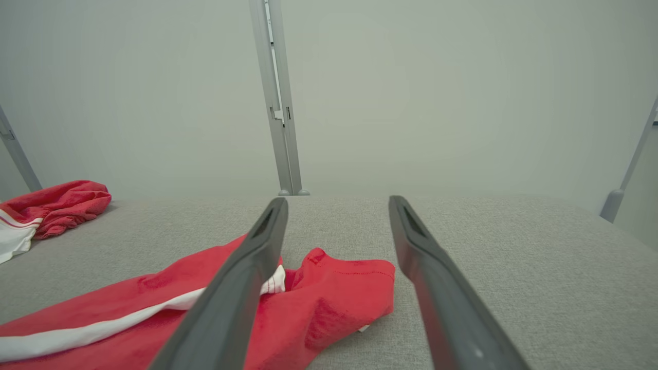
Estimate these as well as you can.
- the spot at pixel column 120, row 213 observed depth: 48.1 centimetres
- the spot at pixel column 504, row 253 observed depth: 31.1 centimetres
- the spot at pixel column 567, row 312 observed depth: 23.1 centimetres
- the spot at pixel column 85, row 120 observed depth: 81.4 centimetres
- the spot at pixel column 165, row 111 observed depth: 77.3 centimetres
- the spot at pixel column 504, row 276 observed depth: 27.6 centimetres
